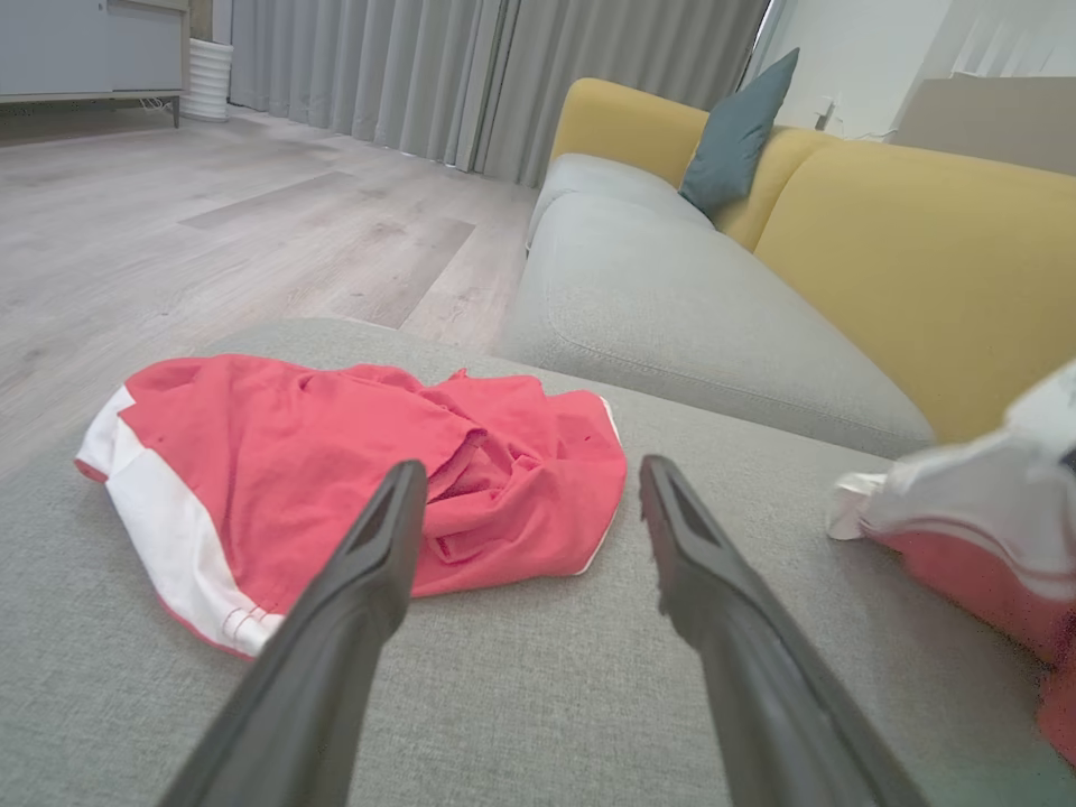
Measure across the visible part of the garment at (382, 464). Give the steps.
Actual span ≈ 28.2 cm
Edge pixels: (126, 528), (608, 408)
Span in the image = √((608 - 126)² + (528 - 408)²) = 497 px
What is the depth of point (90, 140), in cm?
196.7
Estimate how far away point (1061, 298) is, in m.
0.619
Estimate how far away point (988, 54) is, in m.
1.415
